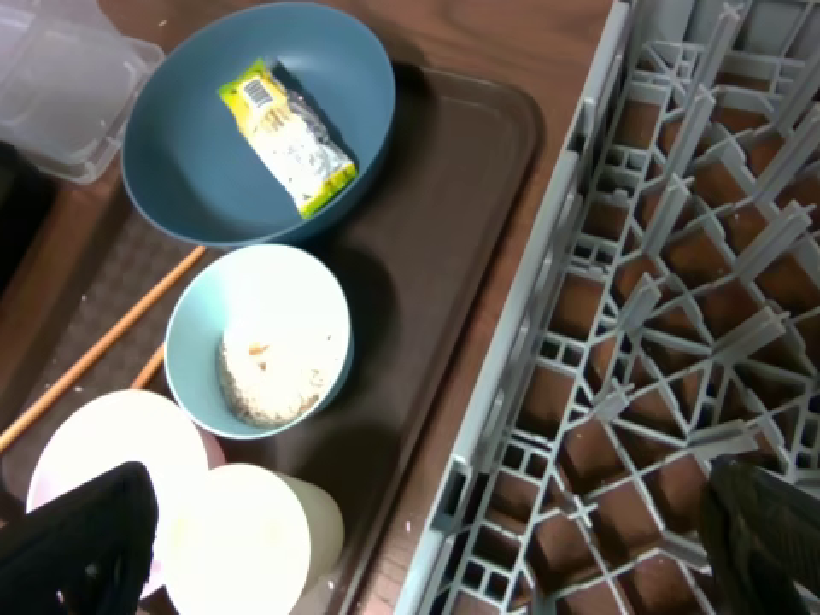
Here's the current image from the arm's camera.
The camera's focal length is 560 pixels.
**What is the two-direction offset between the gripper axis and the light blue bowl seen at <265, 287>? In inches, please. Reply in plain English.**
The sideways and vertical offset from the gripper's axis to the light blue bowl seen at <265, 287> is 4.0 inches to the left and 2.8 inches down.

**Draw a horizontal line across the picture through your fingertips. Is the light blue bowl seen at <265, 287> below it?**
No.

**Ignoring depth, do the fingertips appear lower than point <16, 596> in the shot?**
No.

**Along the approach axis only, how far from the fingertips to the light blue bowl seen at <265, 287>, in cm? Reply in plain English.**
Along the tool axis, the light blue bowl seen at <265, 287> sits beyond the tool tip by 26.4 centimetres.

